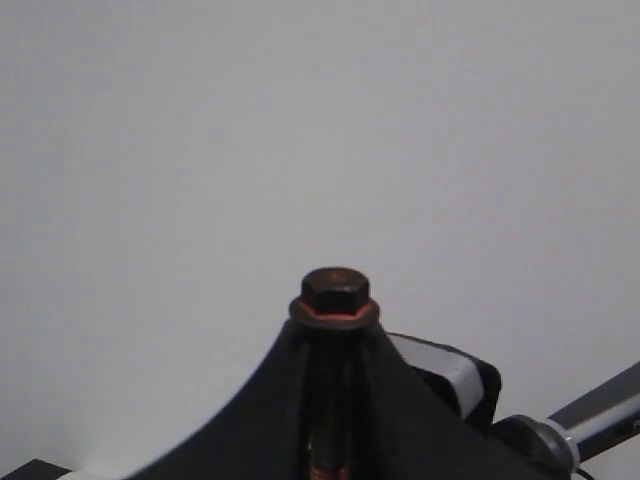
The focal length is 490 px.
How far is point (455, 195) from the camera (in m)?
0.585
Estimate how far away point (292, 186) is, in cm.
62.7
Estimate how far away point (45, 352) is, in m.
0.737
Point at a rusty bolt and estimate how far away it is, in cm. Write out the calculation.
Position in the image: (334, 299)
Edges: (301, 291), (369, 291)
Apparent size = 369 - 301 = 68 px
Actual size ≈ 1.5 cm
Depth = focal length * actual size / apparent size = 490 * 1.5 / 68 = 10.8 cm
